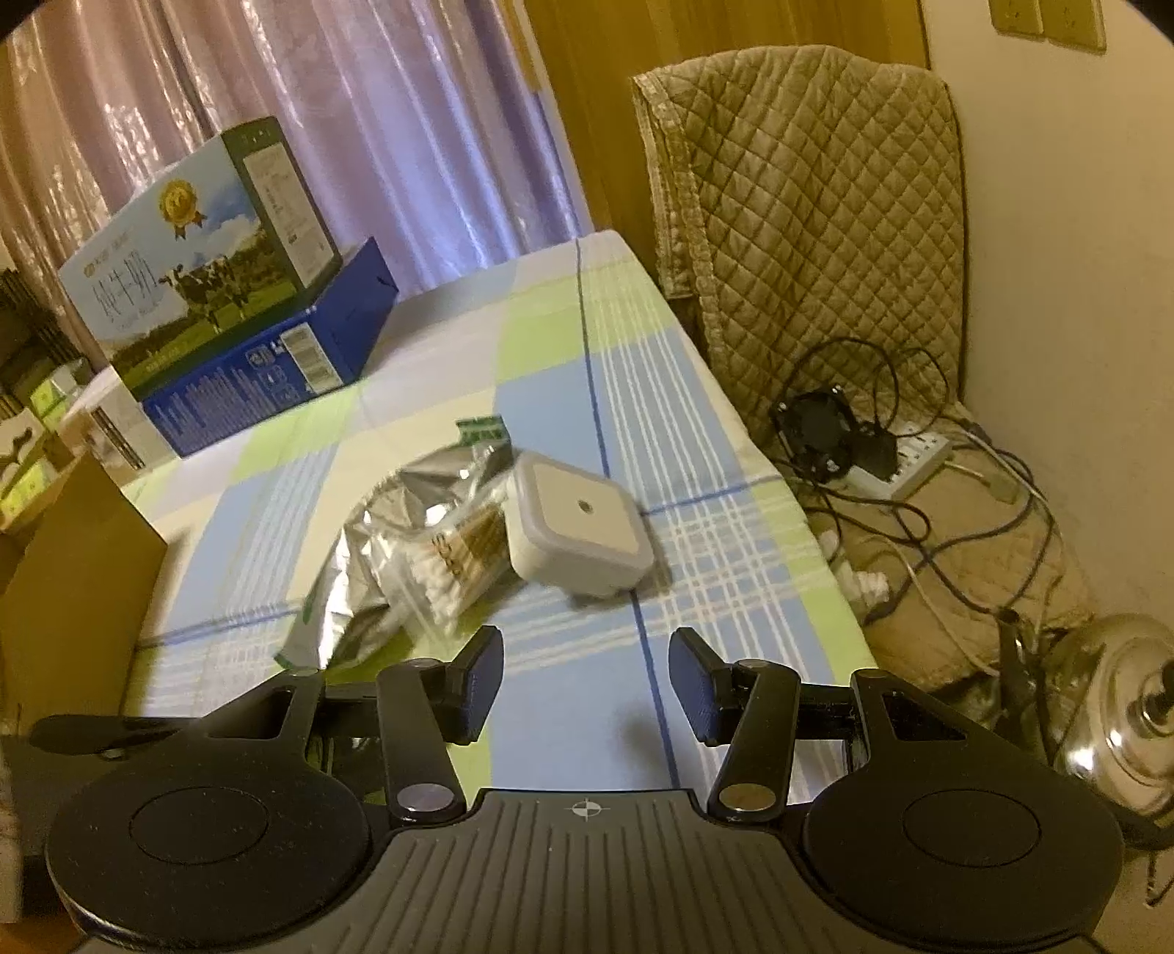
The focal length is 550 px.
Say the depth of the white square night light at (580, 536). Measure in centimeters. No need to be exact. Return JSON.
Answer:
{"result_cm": 24}
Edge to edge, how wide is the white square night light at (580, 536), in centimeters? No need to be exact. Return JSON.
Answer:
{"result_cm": 7}
